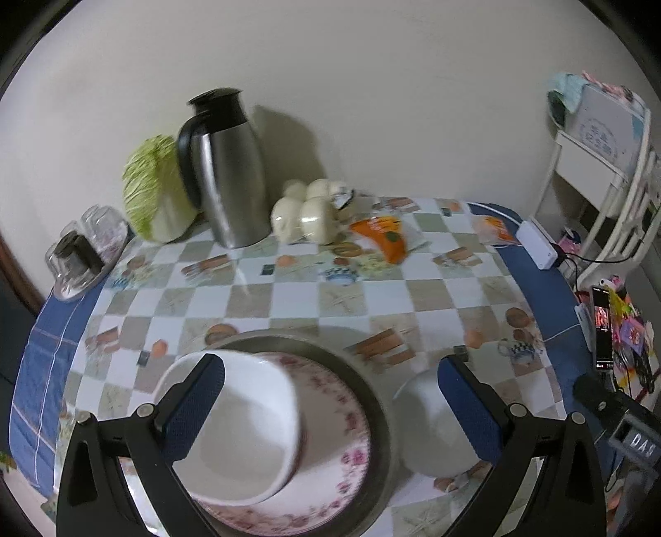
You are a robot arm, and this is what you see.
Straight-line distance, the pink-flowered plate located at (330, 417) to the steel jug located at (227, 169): 36.3 centimetres.
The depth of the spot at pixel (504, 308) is 33.5 centimetres.
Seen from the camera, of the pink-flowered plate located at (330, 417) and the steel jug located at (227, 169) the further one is the steel jug.
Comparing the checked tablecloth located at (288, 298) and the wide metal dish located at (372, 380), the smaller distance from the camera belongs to the wide metal dish.
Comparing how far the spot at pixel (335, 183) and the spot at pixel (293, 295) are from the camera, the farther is the spot at pixel (335, 183).
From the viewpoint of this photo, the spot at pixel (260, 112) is 38.3 centimetres away.
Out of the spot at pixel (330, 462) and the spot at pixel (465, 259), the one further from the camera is the spot at pixel (465, 259).
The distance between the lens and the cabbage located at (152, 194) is 34.1 centimetres.
